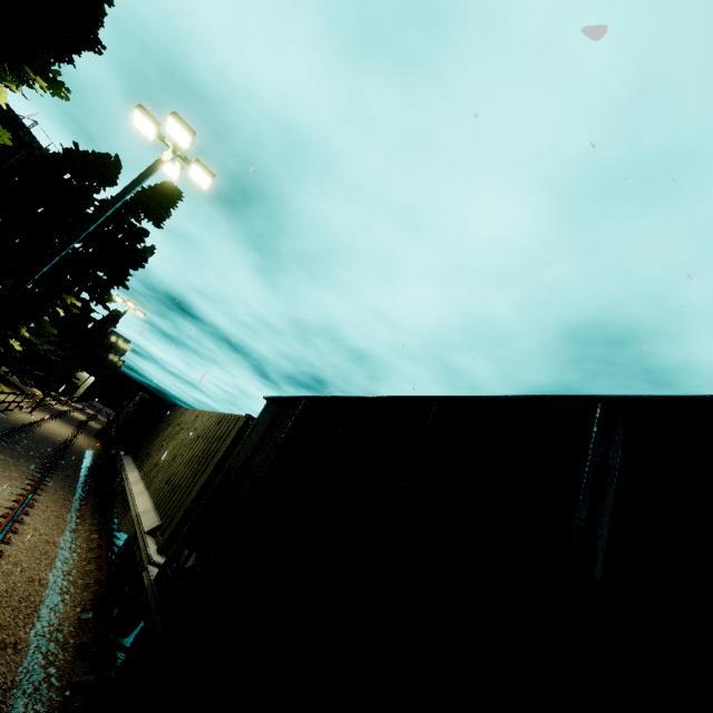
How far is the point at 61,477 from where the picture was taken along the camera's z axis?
13.4 m

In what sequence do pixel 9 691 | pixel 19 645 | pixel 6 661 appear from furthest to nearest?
pixel 19 645 > pixel 6 661 > pixel 9 691

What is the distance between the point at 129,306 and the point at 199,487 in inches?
1068

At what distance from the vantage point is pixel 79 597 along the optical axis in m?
6.55

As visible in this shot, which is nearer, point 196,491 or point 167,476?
point 196,491

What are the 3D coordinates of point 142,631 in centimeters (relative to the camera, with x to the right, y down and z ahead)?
(-273, 350, 454)

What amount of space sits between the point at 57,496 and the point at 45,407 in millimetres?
29861

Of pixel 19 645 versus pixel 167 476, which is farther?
pixel 167 476

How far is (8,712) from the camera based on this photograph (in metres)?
3.91

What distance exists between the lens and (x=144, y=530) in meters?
6.61

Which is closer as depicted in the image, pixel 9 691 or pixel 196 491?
pixel 9 691

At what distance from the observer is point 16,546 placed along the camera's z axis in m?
6.99

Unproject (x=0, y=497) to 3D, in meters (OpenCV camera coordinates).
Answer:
(-8.82, 3.49, 8.84)

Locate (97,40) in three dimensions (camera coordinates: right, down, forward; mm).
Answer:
(-5637, -6873, 7758)

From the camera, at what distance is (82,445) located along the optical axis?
2381 centimetres

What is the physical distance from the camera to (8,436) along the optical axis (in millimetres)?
14992

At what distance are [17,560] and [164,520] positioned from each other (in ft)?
8.86

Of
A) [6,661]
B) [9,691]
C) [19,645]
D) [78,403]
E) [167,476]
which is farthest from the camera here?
[78,403]

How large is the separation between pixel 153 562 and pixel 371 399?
4633 millimetres

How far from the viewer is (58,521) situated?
948 centimetres

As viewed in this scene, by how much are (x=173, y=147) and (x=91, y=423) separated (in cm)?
4392

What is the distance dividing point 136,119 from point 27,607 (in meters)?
11.4

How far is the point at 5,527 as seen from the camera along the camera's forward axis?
6.99m
